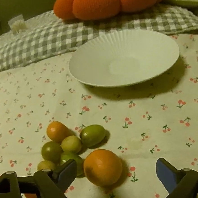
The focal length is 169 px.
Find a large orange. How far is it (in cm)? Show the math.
Position in the image: (102, 167)
Endpoints: (88, 155), (118, 180)
Size in pixels = √((118 − 88)² + (180 − 155)²) = 39 px
Real size ≈ 4.2 cm
Depth = focal length × real size ÷ size in pixels = 169 × 4.2 ÷ 39 = 18.2 cm
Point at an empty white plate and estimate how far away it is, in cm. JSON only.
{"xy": [123, 61], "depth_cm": 33.1}
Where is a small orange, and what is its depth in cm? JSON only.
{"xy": [57, 131], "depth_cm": 21.4}
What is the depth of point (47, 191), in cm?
7.1
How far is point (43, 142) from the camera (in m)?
0.239
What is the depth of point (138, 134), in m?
0.219
